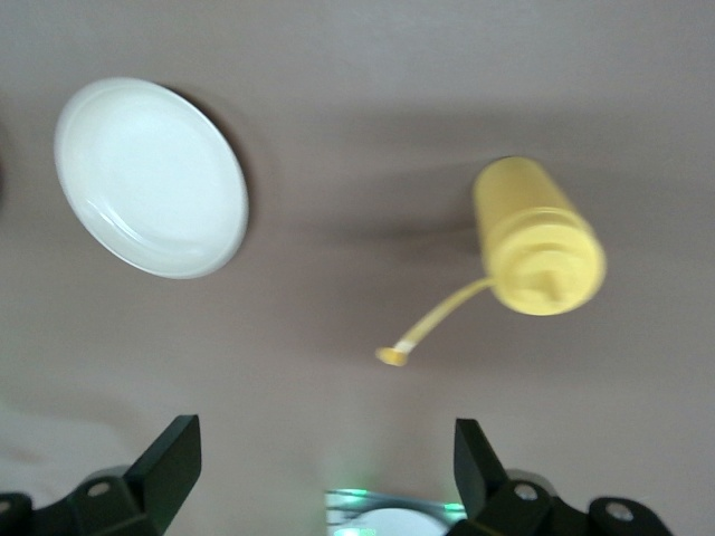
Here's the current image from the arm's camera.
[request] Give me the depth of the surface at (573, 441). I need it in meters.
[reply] About 0.515 metres
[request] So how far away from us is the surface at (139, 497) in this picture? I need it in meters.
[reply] About 0.111 metres
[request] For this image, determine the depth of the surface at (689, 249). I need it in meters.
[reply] About 0.390 metres
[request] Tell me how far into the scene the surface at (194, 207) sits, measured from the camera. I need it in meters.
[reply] About 0.455 metres
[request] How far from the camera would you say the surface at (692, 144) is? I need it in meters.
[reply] About 0.352 metres
